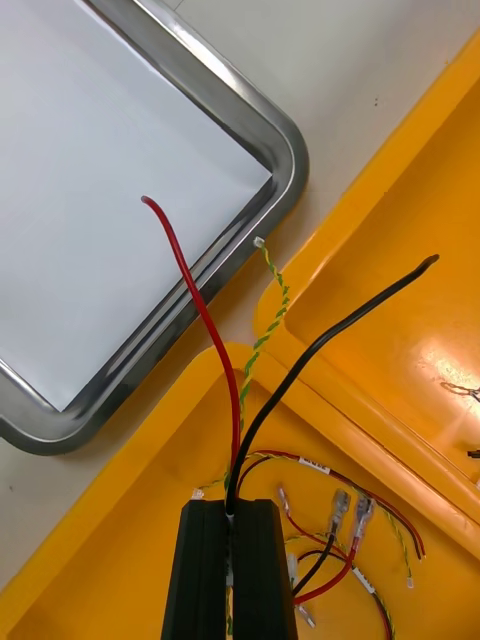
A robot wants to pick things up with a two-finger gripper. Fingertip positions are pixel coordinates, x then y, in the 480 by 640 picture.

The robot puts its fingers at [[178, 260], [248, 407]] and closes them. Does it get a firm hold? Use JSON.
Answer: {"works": false, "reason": "blocked"}

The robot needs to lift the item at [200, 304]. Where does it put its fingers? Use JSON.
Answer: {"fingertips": [[165, 334], [238, 282]]}

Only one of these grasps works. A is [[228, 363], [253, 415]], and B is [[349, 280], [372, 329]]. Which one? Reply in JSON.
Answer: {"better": "B", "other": "off_balance"}

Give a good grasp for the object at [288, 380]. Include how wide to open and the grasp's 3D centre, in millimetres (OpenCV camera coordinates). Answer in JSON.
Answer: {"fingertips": [[348, 287], [370, 330]], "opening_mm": 27, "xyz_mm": [72, -6, 221]}

